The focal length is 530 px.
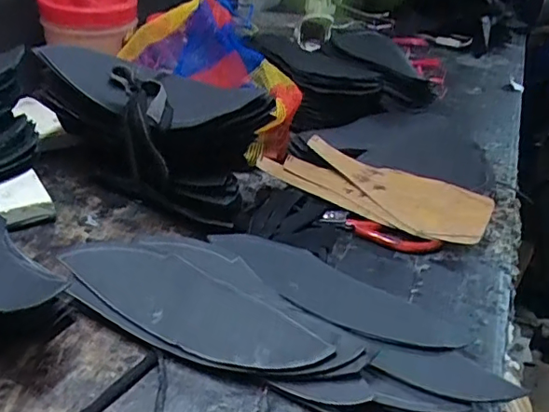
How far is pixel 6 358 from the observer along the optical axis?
0.373m

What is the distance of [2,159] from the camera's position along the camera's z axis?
0.505 m

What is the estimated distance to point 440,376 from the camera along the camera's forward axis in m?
0.362

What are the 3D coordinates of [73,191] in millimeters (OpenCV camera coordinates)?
(-211, -15, 552)

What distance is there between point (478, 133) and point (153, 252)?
542 mm

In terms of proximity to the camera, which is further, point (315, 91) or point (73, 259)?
point (315, 91)

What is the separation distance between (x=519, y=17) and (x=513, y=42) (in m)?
0.141

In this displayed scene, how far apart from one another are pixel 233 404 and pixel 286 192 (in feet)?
0.816

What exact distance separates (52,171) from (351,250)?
1.087 ft

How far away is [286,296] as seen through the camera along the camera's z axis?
41.6cm

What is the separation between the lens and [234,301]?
0.406 metres

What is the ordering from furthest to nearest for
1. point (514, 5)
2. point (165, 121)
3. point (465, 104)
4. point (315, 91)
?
point (514, 5) → point (465, 104) → point (315, 91) → point (165, 121)

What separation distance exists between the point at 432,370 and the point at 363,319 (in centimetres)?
6.4

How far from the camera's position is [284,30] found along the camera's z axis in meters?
1.047

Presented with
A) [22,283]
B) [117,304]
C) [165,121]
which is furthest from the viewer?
[165,121]

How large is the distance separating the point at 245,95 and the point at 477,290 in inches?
10.64

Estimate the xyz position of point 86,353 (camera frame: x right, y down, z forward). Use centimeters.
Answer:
(-13.5, 10.6, 37.8)

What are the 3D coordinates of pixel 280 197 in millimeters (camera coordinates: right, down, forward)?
(6, -9, 540)

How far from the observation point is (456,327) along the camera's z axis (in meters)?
0.422

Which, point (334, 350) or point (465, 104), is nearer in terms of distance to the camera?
point (334, 350)

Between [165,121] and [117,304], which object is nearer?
[117,304]

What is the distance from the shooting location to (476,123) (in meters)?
0.807

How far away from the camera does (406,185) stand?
57.3 centimetres
